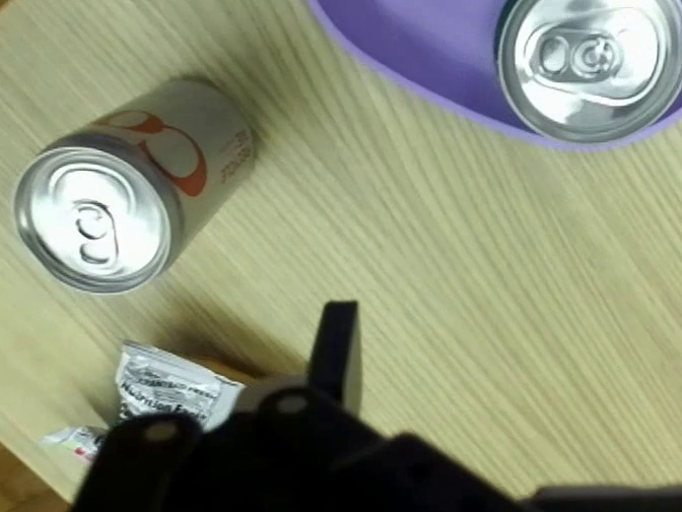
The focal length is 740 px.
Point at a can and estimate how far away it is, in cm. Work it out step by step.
Location: (123, 188)
Edge pixels: (82, 128), (192, 238)
Size in pixels = √((192 - 82)² + (238 - 128)²) = 156 px
Actual size ≈ 5.1 cm
Depth = focal length × actual size / size in pixels = 740 × 5.1 / 156 = 24.2 cm
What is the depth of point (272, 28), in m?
0.322
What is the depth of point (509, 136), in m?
0.331
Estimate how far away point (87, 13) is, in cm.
32.4
